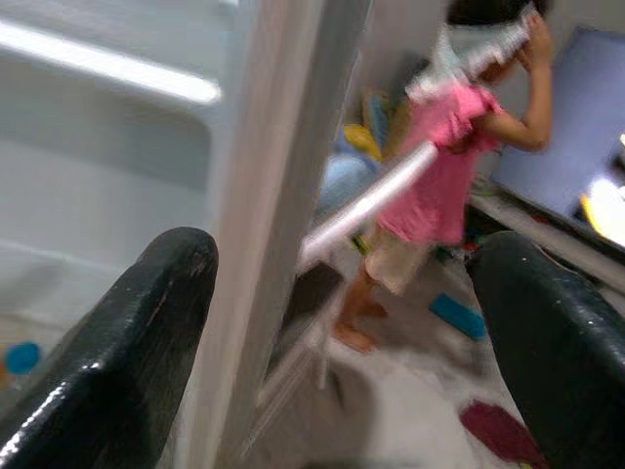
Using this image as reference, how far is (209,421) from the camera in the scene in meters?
0.313

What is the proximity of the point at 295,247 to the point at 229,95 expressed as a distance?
0.117 meters

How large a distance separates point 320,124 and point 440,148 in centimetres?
72.8

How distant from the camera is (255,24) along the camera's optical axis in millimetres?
147

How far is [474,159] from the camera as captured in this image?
35.02 inches

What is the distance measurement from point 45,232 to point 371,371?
3.257 feet

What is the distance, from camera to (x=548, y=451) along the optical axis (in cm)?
7.3

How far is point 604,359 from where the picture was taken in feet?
0.196

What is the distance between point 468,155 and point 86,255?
0.796 metres

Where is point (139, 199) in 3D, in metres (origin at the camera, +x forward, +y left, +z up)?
(0.280, 0.124, 0.022)

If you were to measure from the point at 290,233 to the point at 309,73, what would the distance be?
9.9cm

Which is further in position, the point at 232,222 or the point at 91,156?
the point at 91,156

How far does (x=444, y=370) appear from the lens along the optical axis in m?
1.215

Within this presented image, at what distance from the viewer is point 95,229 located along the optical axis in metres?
0.303

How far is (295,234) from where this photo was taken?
0.804 feet

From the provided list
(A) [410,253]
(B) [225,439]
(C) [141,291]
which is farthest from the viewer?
(A) [410,253]

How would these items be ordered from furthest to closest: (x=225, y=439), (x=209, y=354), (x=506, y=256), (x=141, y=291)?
(x=225, y=439) → (x=209, y=354) → (x=506, y=256) → (x=141, y=291)

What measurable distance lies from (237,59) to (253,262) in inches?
4.33

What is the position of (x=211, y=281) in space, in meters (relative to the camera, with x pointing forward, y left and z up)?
(0.096, 0.025, -0.013)

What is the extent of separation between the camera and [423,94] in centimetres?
88.8

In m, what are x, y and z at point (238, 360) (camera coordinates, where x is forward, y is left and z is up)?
(0.282, 0.053, -0.093)

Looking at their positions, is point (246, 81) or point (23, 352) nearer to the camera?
point (246, 81)

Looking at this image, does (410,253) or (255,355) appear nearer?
(255,355)
